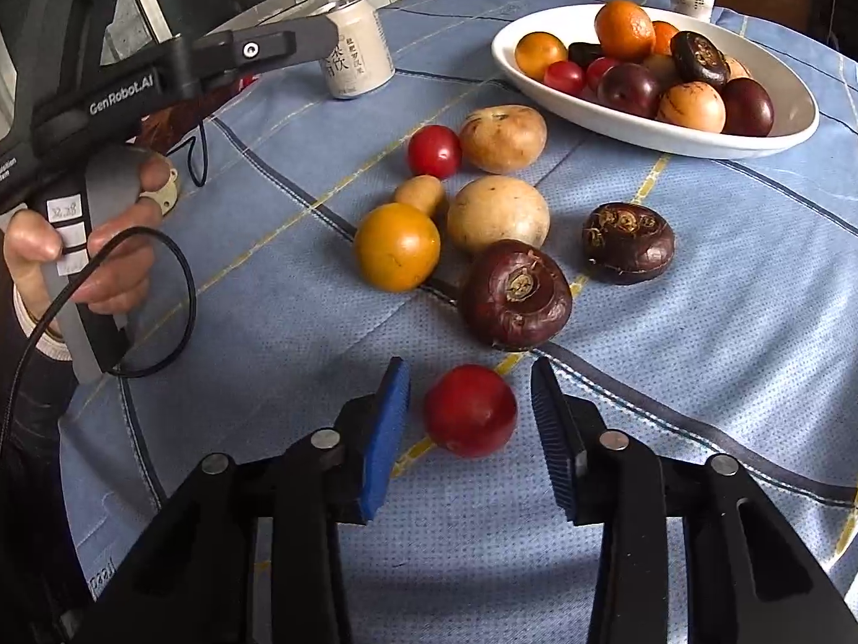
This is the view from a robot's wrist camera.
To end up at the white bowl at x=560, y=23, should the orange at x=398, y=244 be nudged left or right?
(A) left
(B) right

B

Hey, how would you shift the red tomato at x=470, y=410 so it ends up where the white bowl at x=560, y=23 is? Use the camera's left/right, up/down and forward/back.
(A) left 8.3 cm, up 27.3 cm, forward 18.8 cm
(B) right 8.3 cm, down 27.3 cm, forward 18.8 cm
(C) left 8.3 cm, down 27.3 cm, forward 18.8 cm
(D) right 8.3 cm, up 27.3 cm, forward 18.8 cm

D

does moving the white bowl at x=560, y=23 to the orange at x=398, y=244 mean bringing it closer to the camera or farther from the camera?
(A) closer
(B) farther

A

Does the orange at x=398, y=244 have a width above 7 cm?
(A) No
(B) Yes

A

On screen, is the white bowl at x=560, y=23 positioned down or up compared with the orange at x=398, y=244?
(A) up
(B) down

A

